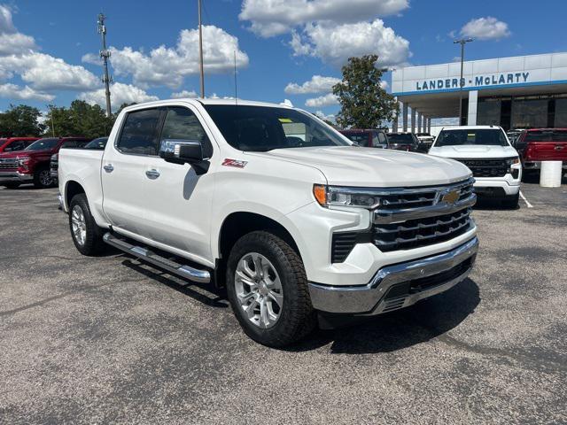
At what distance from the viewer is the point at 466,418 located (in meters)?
2.68

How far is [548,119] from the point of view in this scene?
158 feet

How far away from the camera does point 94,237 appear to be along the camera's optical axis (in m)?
6.05

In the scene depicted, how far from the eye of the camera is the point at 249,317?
3.64 metres

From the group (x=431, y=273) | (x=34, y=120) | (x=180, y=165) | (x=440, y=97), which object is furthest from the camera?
(x=34, y=120)

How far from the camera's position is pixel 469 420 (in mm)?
2660

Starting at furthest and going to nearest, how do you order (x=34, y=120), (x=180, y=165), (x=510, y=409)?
(x=34, y=120)
(x=180, y=165)
(x=510, y=409)

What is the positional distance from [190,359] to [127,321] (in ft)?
3.33

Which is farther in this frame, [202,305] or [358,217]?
[202,305]

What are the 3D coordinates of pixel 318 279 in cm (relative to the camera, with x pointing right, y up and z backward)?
(23, -44, -307)

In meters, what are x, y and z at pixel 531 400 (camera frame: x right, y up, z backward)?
(1.50, -1.14, -2.83)

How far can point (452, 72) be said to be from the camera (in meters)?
39.2

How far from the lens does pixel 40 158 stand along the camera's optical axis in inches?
642

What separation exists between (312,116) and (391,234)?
2581 mm

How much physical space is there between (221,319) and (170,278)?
4.56 feet

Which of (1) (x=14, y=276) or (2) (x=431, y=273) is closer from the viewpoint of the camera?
(2) (x=431, y=273)

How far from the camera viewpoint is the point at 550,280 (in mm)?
5113

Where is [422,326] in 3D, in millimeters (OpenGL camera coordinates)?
(1176, -966, -3957)

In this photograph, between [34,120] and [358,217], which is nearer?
[358,217]

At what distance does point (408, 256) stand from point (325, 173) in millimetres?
802

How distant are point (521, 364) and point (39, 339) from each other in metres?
3.70

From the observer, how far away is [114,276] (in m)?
5.45

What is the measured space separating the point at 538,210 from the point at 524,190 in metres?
4.09
